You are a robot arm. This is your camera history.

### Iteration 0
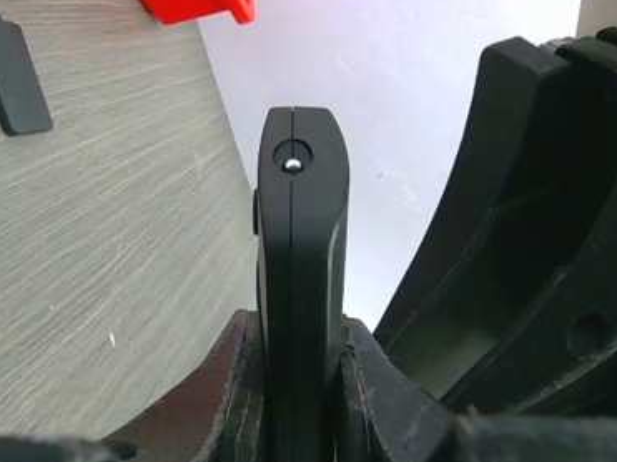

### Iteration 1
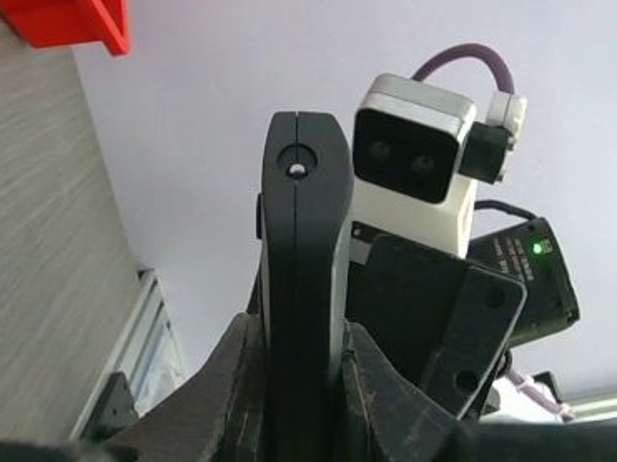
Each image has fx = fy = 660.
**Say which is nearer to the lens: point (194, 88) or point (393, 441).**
point (393, 441)

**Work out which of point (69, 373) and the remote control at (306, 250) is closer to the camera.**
the remote control at (306, 250)

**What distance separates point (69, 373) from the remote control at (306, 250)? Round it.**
18 in

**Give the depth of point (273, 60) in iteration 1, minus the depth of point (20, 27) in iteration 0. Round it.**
14 in

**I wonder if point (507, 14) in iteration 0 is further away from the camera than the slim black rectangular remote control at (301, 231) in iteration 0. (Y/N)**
Y

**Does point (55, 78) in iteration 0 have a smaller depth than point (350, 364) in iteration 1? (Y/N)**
N

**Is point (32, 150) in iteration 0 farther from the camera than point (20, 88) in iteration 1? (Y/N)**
N

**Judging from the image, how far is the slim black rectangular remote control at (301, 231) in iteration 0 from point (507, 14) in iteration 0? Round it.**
26 in

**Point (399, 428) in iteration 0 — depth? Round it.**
3 in

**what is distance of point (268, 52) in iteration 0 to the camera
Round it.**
28 in

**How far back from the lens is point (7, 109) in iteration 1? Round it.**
19 in

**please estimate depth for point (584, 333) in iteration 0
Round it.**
5 in

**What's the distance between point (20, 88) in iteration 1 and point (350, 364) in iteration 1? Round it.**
19 in

